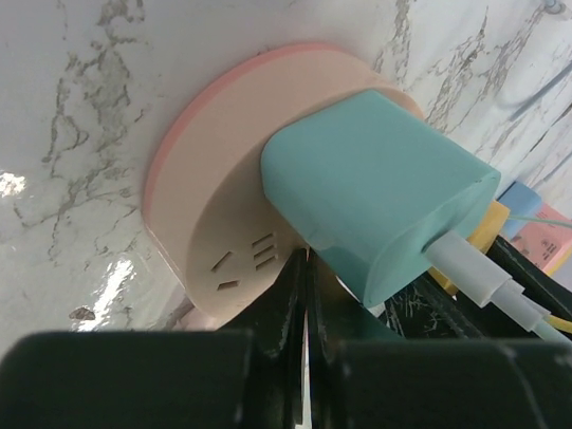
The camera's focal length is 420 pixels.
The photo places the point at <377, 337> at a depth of 0.075 m.
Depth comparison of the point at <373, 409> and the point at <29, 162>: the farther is the point at <29, 162>.
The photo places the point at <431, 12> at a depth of 0.151 m.
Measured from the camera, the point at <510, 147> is 0.292 m away.
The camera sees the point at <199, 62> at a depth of 0.112 m.
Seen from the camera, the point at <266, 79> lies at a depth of 0.116 m.
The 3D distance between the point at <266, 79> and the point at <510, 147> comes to 0.245 m.
